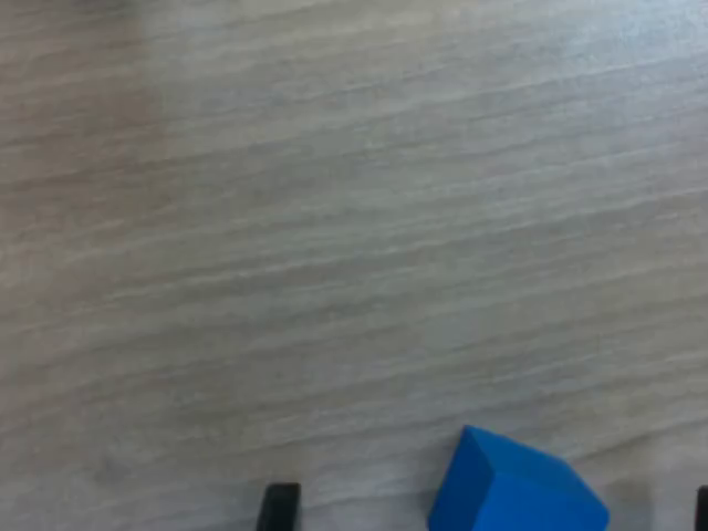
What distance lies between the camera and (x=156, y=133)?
0.467ft

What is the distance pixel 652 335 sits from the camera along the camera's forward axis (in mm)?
157

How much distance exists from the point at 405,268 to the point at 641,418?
0.07 metres

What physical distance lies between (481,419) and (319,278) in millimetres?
50

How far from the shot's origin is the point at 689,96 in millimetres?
150

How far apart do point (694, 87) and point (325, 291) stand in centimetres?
9.3

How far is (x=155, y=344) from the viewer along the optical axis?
0.15 metres

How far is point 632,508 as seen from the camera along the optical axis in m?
0.16

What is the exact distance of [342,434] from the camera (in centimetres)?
15.4

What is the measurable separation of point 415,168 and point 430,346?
4.0 centimetres

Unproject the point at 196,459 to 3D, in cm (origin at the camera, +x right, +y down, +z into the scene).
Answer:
(-3.5, 4.3, 15.2)

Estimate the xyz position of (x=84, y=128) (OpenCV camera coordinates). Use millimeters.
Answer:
(-56, -29, 141)

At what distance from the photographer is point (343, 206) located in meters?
0.15

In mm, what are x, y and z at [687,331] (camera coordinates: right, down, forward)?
(77, 15, 158)

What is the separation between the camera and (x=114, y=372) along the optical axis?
14.8 centimetres

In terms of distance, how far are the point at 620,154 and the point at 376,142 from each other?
5.4 centimetres

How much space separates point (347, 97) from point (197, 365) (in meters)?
0.07

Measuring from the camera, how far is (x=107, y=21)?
0.455 feet
